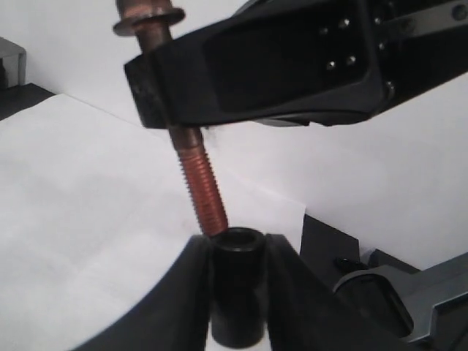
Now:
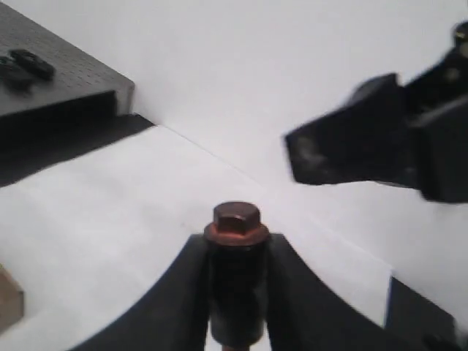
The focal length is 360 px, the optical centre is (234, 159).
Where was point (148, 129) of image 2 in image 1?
[47, 98]
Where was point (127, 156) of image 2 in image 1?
[25, 130]
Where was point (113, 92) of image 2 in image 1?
[1, 61]
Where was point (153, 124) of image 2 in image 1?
[52, 93]
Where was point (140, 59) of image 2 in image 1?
[25, 21]
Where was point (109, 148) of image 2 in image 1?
[2, 123]
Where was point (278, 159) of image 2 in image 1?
hidden
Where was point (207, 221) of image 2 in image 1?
[125, 188]
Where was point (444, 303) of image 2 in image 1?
[350, 229]
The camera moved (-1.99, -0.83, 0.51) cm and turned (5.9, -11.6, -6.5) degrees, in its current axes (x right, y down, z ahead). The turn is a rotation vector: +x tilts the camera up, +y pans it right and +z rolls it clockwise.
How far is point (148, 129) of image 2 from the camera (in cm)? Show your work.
Same point in image 1: (47, 98)
Lens distortion: small
Corrected for the turn = (47, 98) rotated by (-5.9, 11.6, 6.5) degrees = (139, 124)
Shift in x = 139 - 148 = -9 px, too small to triangulate
Estimated depth: about 83.9 cm
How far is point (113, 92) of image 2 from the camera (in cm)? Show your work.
Same point in image 1: (1, 61)
Lens distortion: small
Corrected for the turn = (1, 61) rotated by (-5.9, 11.6, 6.5) degrees = (106, 89)
Shift in x = 106 - 113 = -7 px, too small to triangulate
Estimated depth: about 79.1 cm
